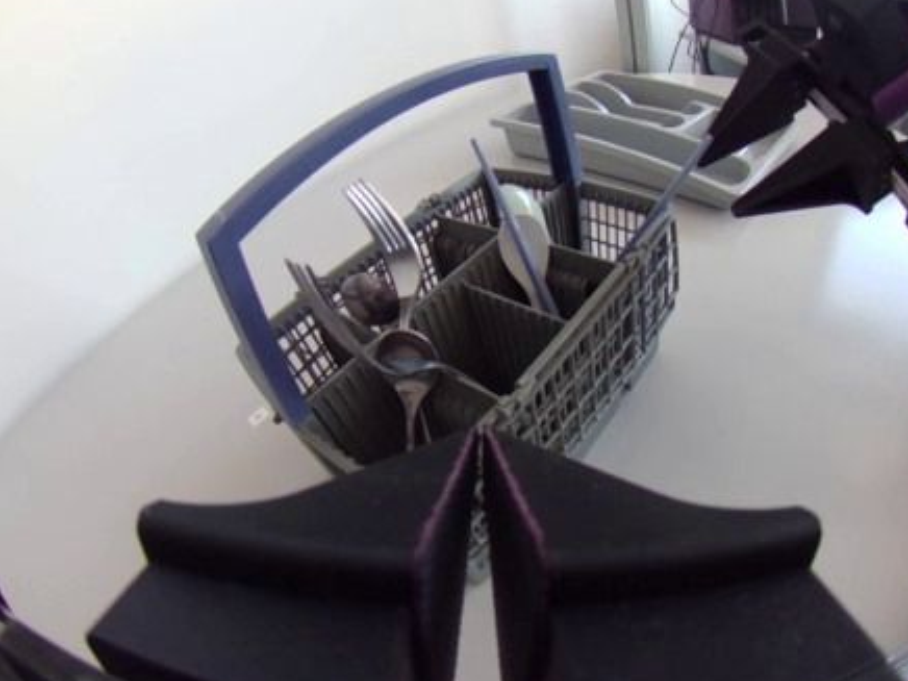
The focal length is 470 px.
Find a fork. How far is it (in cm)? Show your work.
Position in the image: (394, 236)
Opposite edges: (366, 183), (416, 302)
Size in pixels = sqrt((416 - 366)**2 + (302 - 183)**2) = 129 px
True size ~ 6.0 cm
Distance = focal length * true size / size in pixels = 470 * 6.0 / 129 = 21.9 cm
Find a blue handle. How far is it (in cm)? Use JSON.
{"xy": [286, 171], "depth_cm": 14.7}
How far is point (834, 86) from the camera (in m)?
0.170
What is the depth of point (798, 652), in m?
0.027
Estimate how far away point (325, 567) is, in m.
0.037
